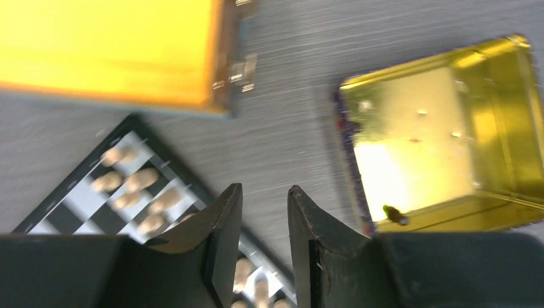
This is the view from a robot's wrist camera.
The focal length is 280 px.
(1) In which lateral direction, left or right, does the shiny gold square tin at (441,115) sit relative to the gripper?
Solution: right
(2) Sideways adjustment for the checkered board at (76,212)?
Solution: left by 19.2 cm
(3) what's the forward distance to the checkered board at (76,212) from the fingertips along the gripper's pointing direction
Solution: about 5.6 cm
